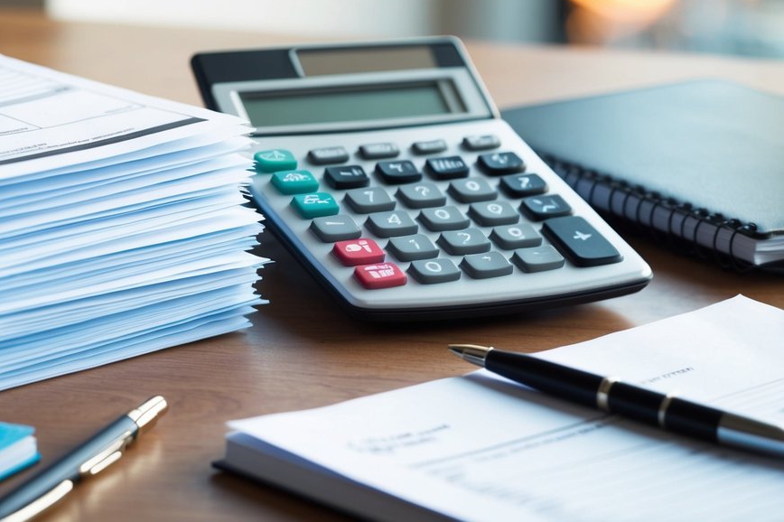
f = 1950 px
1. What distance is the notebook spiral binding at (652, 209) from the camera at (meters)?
0.789m.
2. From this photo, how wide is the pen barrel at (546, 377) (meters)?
0.010m.
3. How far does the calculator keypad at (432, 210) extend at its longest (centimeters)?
14.2cm.
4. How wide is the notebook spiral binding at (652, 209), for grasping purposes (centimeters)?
1.7cm.
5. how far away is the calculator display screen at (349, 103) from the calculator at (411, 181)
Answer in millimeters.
63mm.
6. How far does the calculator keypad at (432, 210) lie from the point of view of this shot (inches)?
29.6in.
